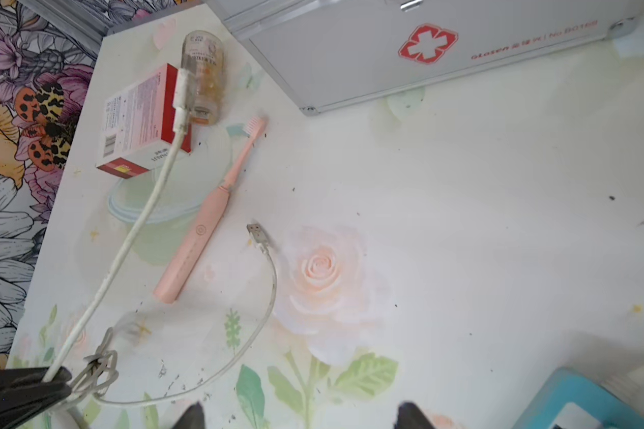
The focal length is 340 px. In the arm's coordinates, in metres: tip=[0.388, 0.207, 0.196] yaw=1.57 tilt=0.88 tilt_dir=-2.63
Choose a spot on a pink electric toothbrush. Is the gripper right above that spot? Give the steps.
Pink electric toothbrush: at (213, 208)
Where the gripper would land: (433, 360)
Offset right in the image ~ -0.215 m
Offset up in the image ~ 0.139 m
Image right, in the arm's axes = (cos(yaw), sin(yaw)) = (cos(1.57), sin(1.57)) = (0.001, 1.000)
Image up, in the arm's axes = (-sin(yaw), cos(yaw)) = (-1.000, 0.001)
Move = offset right * image right + offset up * image up = -0.215 * (0.001, 1.000) + 0.139 * (-1.000, 0.001) = (-0.139, -0.215) m
New position = tip + move = (0.388, 0.207) + (-0.139, -0.215) = (0.249, -0.008) m
Length of the move = sqrt((-0.139)**2 + (-0.215)**2) = 0.256 m
Lined up (within 0.02 m)? 0.256 >= 0.02, so no
